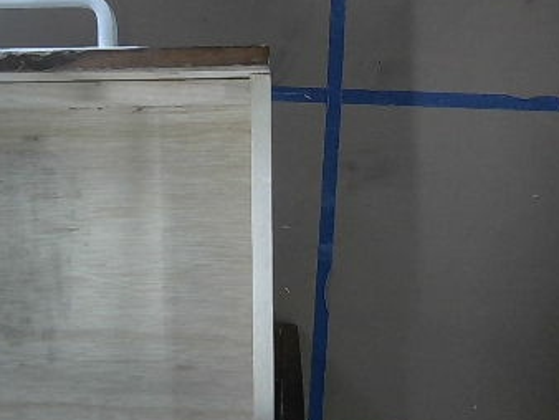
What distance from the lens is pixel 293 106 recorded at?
0.51 m

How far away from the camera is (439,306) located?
1.732ft

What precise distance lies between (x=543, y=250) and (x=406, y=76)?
0.15 meters

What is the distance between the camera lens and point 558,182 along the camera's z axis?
51.3 centimetres

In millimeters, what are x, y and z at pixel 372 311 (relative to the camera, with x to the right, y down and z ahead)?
(64, 70, 529)

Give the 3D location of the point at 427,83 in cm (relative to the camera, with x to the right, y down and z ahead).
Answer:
(9.7, -8.3, 50.4)

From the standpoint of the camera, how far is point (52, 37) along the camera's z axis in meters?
0.50

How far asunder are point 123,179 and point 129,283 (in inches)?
2.12

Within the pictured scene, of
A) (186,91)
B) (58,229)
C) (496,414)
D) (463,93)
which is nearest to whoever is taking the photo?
(186,91)

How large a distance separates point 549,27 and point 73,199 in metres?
0.32

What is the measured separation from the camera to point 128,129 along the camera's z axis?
1.279 feet

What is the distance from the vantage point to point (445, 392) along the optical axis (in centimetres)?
53.7

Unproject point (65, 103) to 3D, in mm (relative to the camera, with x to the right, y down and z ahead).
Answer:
(-110, -55, 388)

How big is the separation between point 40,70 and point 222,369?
0.573 ft

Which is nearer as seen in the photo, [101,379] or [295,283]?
[101,379]

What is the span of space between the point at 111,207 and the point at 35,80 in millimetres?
83

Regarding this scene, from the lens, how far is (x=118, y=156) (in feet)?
1.28

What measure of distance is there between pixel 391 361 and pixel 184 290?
0.654 feet

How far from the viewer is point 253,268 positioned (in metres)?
0.36

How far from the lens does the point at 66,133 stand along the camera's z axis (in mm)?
391

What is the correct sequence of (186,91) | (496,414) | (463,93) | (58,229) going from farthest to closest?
(496,414) > (463,93) > (58,229) > (186,91)

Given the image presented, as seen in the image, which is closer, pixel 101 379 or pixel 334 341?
pixel 101 379

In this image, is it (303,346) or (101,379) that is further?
(303,346)
